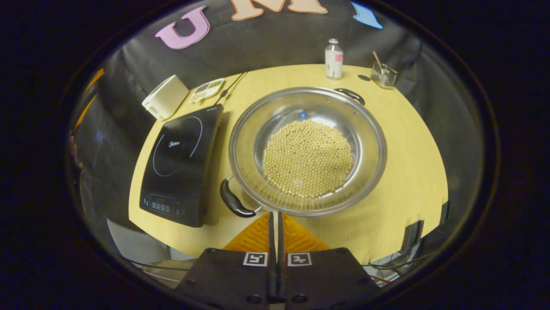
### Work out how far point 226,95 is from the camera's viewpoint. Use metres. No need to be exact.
Around 0.46 metres.

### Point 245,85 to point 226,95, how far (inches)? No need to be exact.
Just about 4 inches.

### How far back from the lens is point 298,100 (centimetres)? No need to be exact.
Estimated at 28 centimetres.

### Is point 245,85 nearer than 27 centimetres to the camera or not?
No

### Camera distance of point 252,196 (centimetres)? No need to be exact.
Depth: 20 centimetres.

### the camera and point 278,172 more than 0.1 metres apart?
Yes

